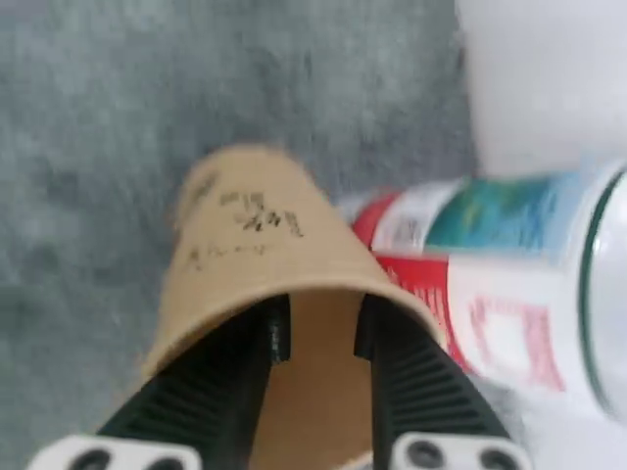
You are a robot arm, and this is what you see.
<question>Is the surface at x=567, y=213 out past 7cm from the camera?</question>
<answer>Yes</answer>
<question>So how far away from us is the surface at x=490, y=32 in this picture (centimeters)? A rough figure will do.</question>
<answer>24cm, roughly.</answer>
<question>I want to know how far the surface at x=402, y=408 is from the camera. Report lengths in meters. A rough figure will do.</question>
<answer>Close to 0.09m.</answer>
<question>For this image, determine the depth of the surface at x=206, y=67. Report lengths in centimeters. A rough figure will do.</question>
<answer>Roughly 18cm.</answer>
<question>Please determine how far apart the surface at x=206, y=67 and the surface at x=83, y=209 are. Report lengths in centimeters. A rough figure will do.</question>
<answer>Around 7cm, point to point.</answer>
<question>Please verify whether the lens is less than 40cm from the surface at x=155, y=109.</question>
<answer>Yes</answer>
